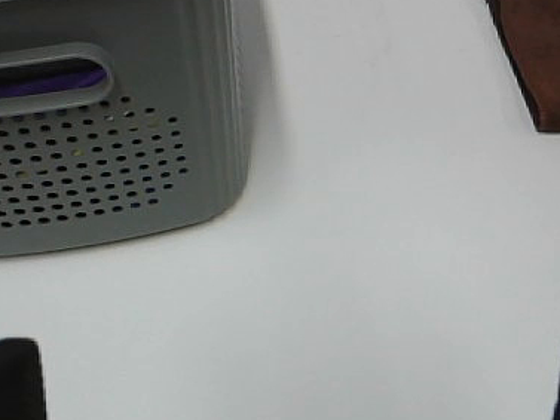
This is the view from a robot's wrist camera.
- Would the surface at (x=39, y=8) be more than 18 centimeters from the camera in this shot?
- yes
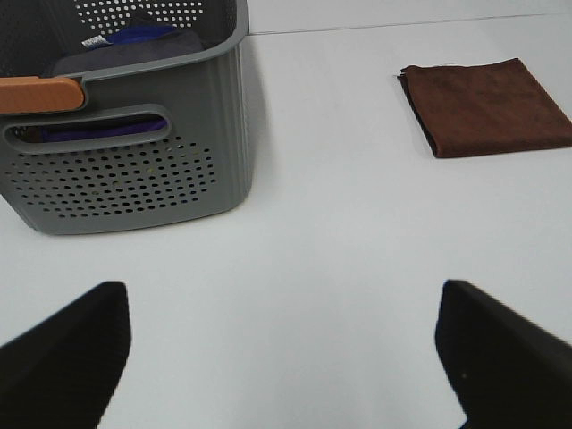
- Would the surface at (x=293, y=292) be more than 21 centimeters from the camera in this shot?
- yes
